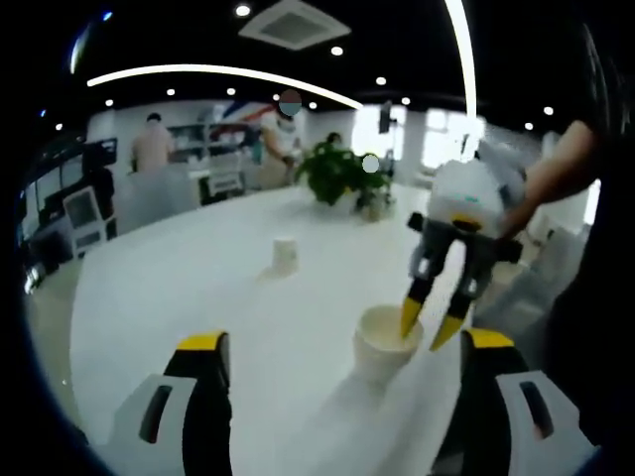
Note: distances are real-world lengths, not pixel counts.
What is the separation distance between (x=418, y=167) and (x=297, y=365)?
5.287 meters

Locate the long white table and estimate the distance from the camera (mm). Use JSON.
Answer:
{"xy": [179, 289], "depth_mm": 369}

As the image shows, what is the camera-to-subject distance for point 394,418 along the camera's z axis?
0.192 metres

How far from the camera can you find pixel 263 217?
0.821 meters

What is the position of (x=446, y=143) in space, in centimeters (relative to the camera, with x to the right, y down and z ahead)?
(257.6, -239.7, 415.8)

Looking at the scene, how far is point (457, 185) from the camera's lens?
0.435 feet

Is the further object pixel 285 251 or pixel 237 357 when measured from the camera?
pixel 285 251

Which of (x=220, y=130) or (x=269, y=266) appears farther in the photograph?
(x=220, y=130)

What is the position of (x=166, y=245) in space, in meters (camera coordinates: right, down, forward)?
(-0.586, 0.006, 0.538)

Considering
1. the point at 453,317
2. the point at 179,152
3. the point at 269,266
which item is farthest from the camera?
the point at 179,152

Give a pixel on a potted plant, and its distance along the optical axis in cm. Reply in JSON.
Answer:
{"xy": [342, 173], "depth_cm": 75.3}

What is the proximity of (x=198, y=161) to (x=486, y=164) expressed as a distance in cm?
529.9

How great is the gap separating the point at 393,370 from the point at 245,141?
18.614 feet

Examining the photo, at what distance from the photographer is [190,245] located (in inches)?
21.87

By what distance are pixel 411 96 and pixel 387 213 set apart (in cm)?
473.6

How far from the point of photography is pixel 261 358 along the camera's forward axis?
0.267 metres

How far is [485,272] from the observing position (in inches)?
6.71

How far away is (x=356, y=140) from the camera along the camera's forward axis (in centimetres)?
513.8

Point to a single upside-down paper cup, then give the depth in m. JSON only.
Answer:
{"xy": [285, 255], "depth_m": 0.455}

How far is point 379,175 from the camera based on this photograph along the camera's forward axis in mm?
807
